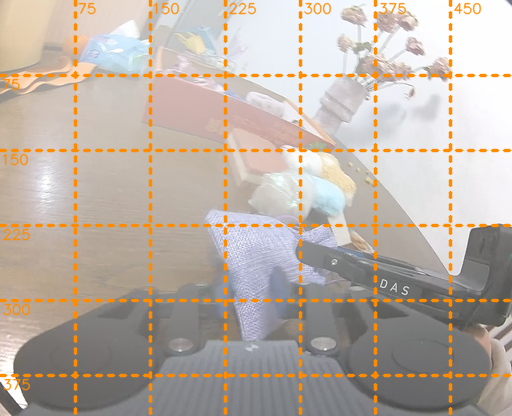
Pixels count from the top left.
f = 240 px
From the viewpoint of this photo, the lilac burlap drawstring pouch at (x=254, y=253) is 15.2 cm away.
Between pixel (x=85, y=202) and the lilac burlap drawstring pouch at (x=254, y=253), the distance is 13.2 cm.
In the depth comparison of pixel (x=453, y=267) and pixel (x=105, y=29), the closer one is pixel (x=105, y=29).
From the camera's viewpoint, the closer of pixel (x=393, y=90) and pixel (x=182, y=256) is pixel (x=182, y=256).
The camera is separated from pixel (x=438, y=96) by 63.1 cm.
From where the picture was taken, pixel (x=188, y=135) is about 30.8 cm away.
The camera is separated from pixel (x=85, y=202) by 15.2 cm.
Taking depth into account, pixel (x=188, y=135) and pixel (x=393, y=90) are 88.9 cm apart.
